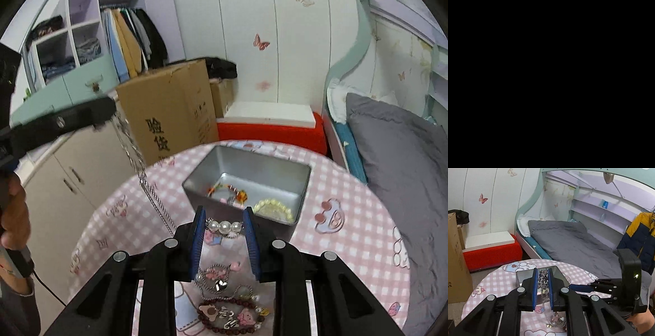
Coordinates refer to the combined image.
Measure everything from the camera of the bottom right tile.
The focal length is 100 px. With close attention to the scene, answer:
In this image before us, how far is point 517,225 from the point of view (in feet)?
4.183

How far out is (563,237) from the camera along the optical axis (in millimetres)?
1220

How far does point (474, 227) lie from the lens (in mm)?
968

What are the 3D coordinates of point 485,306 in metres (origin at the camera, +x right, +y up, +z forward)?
(-0.046, -0.041, 0.052)

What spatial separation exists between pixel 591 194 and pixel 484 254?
6.478ft

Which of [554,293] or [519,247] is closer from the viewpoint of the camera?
[554,293]

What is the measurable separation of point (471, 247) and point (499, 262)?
424 mm

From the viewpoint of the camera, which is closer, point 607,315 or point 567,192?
point 607,315

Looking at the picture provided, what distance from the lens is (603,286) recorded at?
18.6cm

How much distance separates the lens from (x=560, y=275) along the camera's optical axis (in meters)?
0.313

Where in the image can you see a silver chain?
(543,280)

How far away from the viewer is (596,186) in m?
1.376

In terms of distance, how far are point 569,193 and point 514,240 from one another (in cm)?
136.1

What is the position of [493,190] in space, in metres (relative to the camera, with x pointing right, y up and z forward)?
(-0.698, 0.758, 0.882)

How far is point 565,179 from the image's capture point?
1.377 m

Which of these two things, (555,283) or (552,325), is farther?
(552,325)

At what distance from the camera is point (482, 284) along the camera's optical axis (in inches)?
10.13

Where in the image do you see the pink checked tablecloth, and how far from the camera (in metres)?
[491, 284], 0.275 metres

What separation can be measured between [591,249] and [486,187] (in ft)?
4.907
